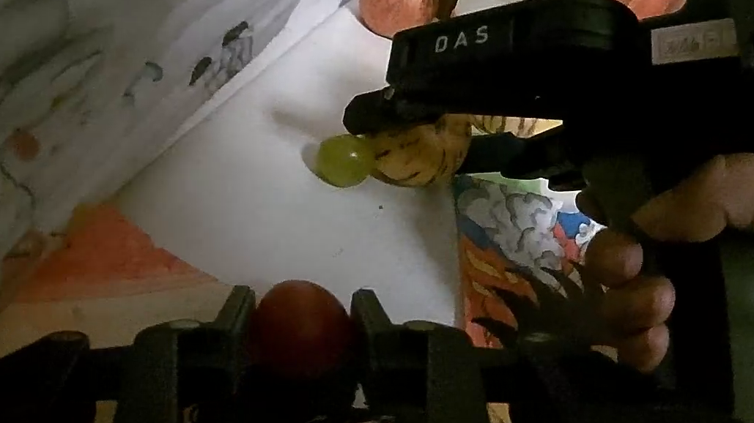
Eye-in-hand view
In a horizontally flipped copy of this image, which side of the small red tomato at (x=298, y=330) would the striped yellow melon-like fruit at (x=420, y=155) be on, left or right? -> left
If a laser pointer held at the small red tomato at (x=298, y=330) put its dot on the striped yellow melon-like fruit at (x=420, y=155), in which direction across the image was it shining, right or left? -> right
